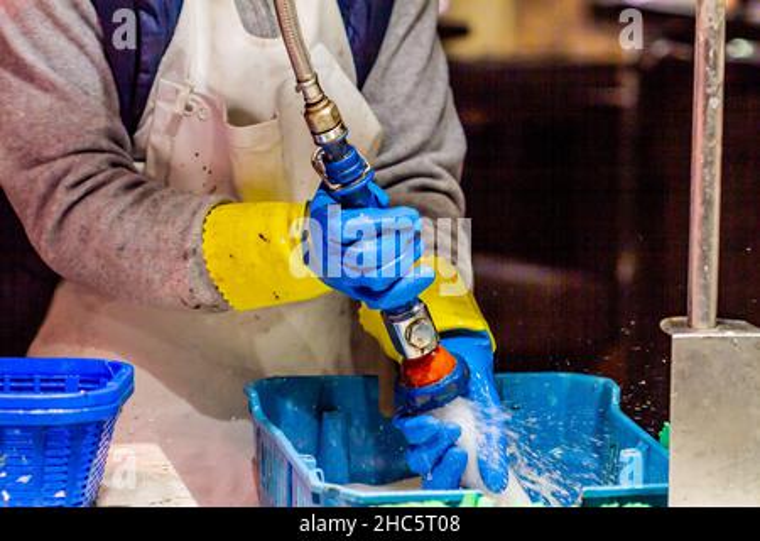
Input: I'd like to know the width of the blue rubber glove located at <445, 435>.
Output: Something like 0.10m.
